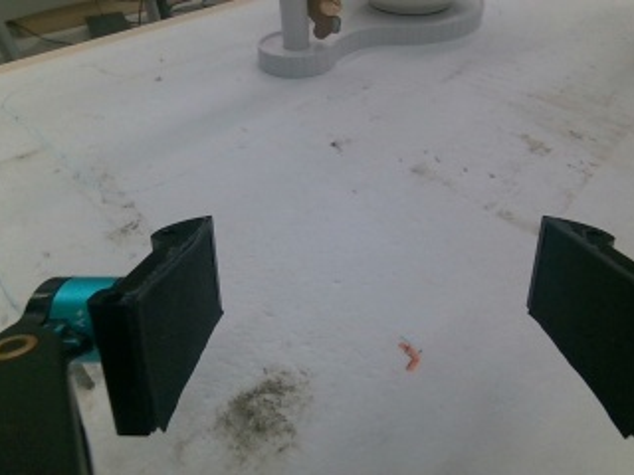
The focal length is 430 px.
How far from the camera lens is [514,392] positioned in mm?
143

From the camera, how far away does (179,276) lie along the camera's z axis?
3.31 inches

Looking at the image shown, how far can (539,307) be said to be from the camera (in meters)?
0.101

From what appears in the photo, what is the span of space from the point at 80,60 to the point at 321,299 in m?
0.315

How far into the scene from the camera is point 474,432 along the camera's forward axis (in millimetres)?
134

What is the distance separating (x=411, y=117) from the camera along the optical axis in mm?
283

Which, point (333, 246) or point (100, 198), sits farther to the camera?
point (100, 198)

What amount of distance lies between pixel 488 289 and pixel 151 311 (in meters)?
0.143

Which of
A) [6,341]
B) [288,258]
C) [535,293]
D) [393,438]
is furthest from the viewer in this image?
[288,258]

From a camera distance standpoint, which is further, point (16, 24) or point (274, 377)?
point (16, 24)

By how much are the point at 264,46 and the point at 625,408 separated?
0.329 metres

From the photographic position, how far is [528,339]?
0.158m

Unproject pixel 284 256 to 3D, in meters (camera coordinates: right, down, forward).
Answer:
(-0.014, 0.008, 0.193)

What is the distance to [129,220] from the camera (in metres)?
0.213

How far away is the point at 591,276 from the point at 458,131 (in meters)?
0.208

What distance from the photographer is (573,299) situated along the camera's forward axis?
3.43 inches

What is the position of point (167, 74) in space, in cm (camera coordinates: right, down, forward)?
(-11.5, -12.6, 33.6)

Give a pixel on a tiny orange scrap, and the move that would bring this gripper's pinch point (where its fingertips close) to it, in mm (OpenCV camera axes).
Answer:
(411, 357), offset (19, 36, 41)
